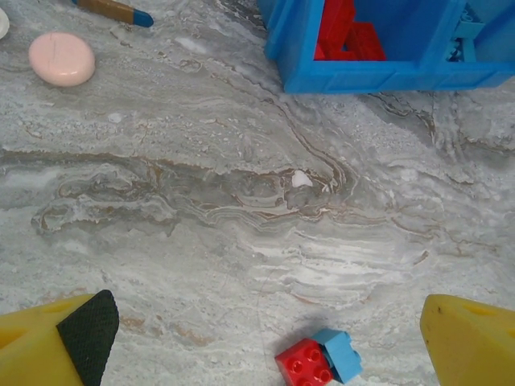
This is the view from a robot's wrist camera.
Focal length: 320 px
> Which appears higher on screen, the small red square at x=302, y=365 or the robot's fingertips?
The robot's fingertips.
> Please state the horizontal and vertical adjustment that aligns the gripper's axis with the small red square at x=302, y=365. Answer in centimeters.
2.9 cm right / 14.5 cm down.
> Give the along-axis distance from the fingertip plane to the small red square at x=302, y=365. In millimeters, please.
87 mm.
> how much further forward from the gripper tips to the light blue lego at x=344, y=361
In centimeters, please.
9.0 cm.
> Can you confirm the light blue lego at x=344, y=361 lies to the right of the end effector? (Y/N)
Y.
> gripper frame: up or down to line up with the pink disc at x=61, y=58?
Up.
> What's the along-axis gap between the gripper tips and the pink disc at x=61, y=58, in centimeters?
21.4 cm.
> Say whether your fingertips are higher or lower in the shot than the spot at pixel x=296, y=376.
Higher.
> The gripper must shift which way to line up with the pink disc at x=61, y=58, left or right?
Left.
